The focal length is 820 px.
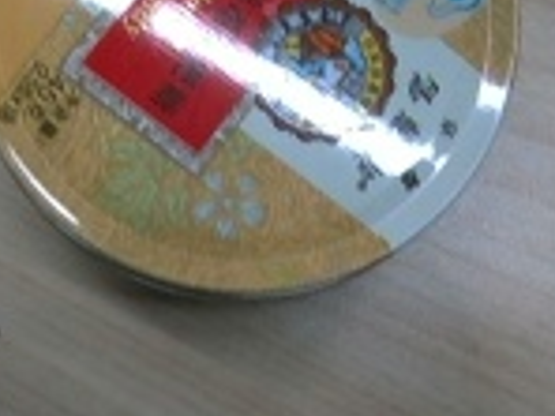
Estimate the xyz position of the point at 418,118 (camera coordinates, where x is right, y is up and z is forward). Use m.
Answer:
(0.018, 0.011, 0.103)

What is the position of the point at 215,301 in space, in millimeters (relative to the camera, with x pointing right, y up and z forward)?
(-9, -14, 121)

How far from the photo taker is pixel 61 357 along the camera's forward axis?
118 millimetres

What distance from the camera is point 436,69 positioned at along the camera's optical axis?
104mm

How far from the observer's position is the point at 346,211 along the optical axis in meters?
0.101

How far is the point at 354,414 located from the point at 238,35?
58mm

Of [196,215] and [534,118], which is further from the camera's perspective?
[534,118]

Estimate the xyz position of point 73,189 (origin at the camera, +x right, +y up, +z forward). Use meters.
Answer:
(-0.024, 0.002, 0.098)

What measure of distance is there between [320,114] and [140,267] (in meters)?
0.029

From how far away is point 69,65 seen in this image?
99mm

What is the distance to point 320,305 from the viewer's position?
12.3 cm

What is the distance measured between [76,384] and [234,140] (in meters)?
0.045

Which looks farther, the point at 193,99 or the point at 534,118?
the point at 534,118

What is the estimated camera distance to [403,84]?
0.340 ft

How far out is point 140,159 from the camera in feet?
0.325

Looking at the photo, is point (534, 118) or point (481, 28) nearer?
point (481, 28)

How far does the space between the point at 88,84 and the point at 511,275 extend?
0.070 meters

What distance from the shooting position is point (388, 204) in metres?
0.102

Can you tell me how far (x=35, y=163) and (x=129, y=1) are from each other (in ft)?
0.074

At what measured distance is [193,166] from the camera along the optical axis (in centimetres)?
10.0

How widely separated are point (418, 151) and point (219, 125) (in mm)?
25
